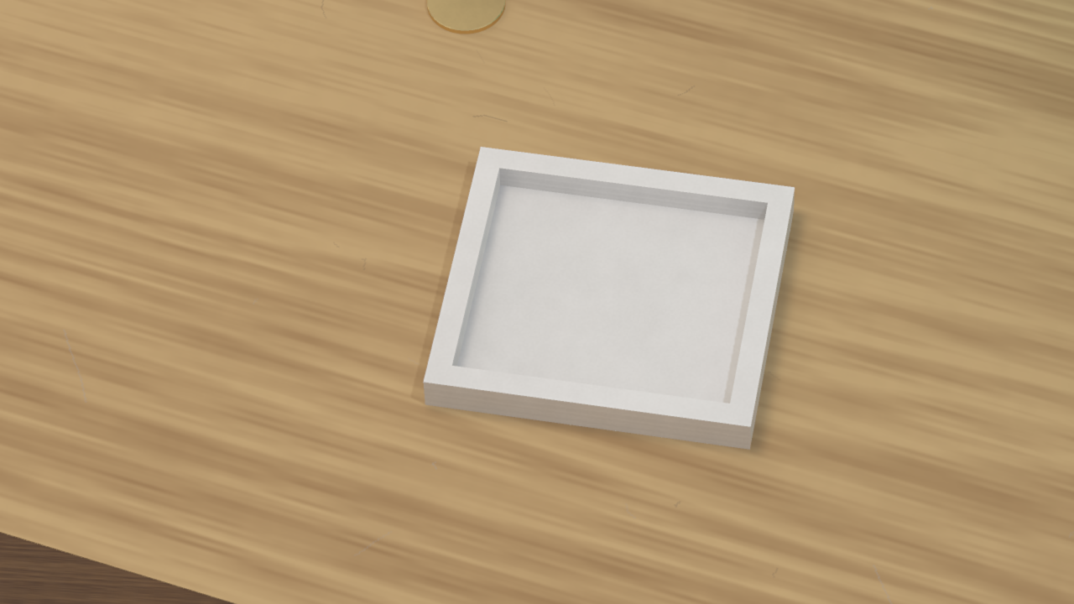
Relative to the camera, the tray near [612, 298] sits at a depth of forty-five inches.
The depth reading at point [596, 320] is forty-five inches.
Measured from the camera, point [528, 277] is forty-five inches away.
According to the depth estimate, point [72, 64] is forty-seven inches from the camera.
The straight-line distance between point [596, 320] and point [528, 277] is one inch.
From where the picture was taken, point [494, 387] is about forty-four inches away.
